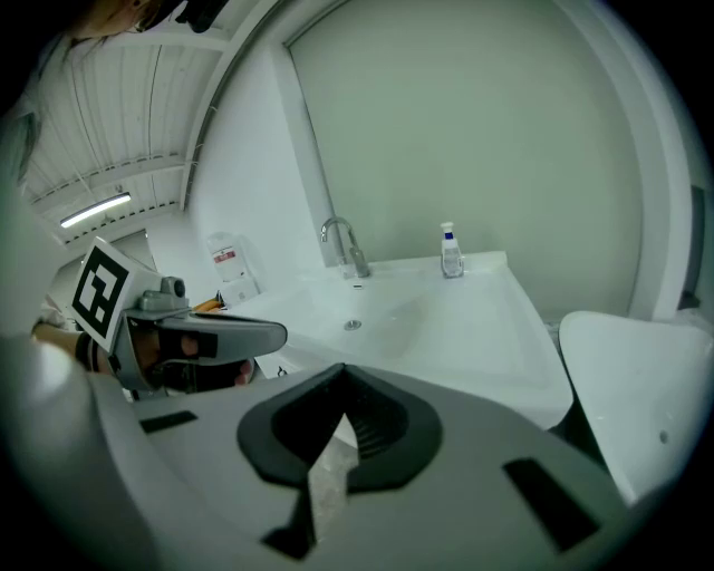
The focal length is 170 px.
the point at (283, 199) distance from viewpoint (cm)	82.5
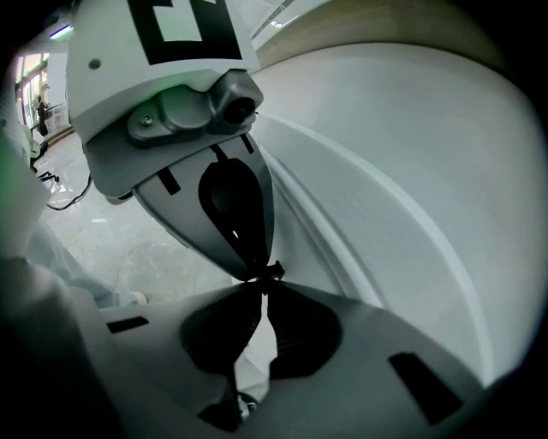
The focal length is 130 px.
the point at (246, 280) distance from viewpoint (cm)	10.1
